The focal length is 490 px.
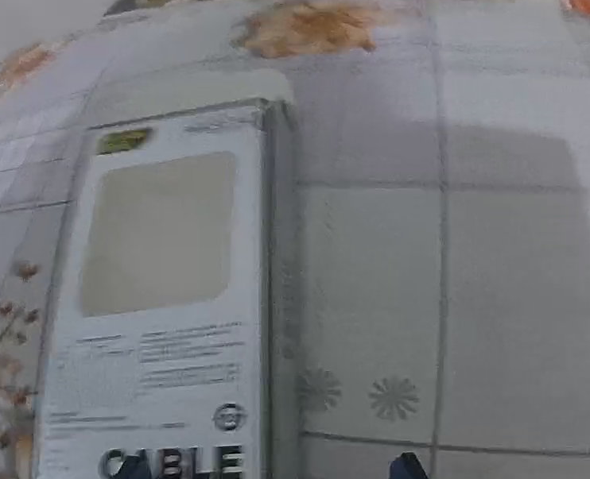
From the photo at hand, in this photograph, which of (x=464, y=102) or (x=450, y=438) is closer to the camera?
(x=450, y=438)

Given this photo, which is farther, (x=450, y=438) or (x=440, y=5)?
(x=440, y=5)

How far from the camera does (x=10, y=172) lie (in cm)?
28.4

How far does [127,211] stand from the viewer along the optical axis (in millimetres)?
165

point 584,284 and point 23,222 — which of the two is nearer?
point 584,284

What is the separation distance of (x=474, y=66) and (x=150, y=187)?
0.173 m

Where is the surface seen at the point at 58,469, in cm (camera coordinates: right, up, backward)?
(-7.0, -6.5, -12.2)

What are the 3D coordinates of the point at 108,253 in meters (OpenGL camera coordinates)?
(-0.062, -0.003, -0.157)

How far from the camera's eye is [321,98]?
0.791 ft

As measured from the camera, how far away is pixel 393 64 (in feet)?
0.810

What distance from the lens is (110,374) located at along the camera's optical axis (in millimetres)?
133

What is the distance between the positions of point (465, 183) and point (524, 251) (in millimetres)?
38

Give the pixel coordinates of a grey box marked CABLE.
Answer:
(174, 334)

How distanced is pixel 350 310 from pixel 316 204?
5.1cm

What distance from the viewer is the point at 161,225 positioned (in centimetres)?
15.8

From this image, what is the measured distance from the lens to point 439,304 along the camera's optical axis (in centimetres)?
16.4

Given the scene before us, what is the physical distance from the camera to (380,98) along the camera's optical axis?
0.232m

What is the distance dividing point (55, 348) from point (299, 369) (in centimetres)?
8.2
